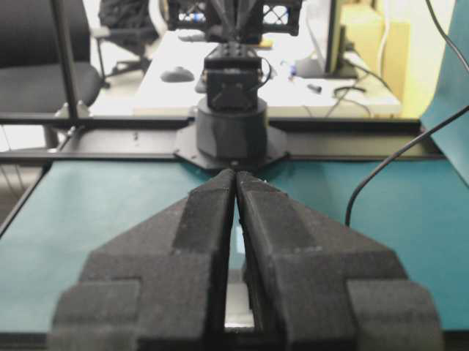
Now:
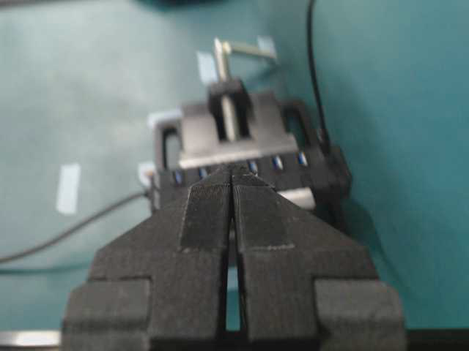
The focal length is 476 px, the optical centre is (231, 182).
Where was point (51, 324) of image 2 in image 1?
out of view
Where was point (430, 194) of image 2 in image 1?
out of view
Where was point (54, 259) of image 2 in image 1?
out of view
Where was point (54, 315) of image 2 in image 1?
out of view
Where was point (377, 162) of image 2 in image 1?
out of view
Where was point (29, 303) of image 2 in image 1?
out of view
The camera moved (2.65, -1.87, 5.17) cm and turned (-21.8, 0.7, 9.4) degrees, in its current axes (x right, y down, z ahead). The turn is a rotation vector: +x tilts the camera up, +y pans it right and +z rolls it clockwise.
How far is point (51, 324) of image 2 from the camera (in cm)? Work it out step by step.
In image 1: out of view, so can't triangulate
Estimated depth ≈ 38.0 cm
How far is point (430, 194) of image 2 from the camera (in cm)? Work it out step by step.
In image 1: out of view, so can't triangulate
Estimated depth ≈ 43.0 cm
